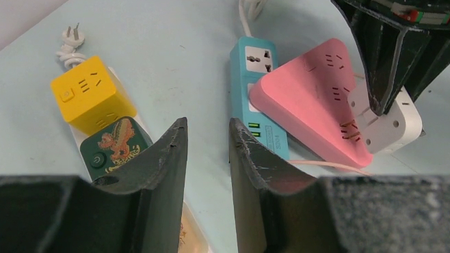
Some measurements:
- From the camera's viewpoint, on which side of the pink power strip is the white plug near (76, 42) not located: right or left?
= right
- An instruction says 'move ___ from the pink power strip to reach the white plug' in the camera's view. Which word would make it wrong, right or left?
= right
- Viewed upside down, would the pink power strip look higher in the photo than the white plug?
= yes
